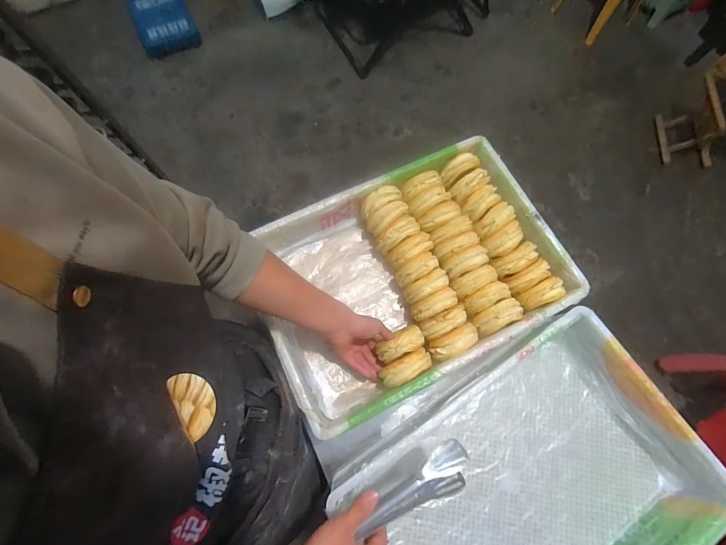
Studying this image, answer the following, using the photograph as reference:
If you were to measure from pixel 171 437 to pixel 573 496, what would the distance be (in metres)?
0.760

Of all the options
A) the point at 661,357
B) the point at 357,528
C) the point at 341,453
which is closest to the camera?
the point at 357,528

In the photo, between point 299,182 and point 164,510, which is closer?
point 164,510

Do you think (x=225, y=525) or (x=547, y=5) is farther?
(x=547, y=5)

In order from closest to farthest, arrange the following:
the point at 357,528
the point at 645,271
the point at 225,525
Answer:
the point at 225,525
the point at 357,528
the point at 645,271

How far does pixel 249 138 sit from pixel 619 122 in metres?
2.058

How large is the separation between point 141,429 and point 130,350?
0.202 feet

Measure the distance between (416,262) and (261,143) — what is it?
59.88 inches

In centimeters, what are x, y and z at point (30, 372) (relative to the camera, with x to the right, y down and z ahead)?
(-18.0, 5.4, 18.6)

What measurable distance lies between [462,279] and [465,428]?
0.305 meters

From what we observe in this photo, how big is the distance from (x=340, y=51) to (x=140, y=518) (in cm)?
233.7

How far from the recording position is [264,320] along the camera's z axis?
62.1 cm

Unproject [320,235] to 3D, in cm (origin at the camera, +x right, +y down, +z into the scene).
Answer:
(-9.9, -8.5, 79.8)

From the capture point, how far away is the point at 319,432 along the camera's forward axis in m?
0.584

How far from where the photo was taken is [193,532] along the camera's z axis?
344 millimetres

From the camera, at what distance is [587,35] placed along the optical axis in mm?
2007

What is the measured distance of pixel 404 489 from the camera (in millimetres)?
495

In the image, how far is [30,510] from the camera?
0.572ft

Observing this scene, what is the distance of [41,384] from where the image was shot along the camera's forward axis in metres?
0.187

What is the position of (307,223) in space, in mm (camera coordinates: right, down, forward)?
(-119, -107, 743)

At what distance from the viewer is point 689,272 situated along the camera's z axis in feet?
5.636

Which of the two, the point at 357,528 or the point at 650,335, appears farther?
the point at 650,335

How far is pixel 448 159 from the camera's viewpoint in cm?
78.7
